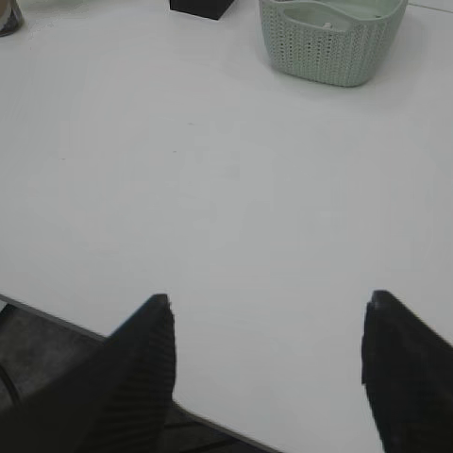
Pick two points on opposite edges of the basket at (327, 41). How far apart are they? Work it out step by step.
Actual size ~ 13.5 cm
Edges: (265, 43), (391, 43)
Apparent size = 391 - 265 = 126 px
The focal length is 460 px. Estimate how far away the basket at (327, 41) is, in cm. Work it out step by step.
Distance = focal length * actual size / apparent size = 460 * 13.5 / 126 = 49.3 cm
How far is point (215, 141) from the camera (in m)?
0.474
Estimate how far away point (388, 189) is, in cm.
43.8
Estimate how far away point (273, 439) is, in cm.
30.5
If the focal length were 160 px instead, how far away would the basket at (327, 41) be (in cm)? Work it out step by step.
Distance = focal length * actual size / apparent size = 160 * 13.5 / 126 = 17.1 cm
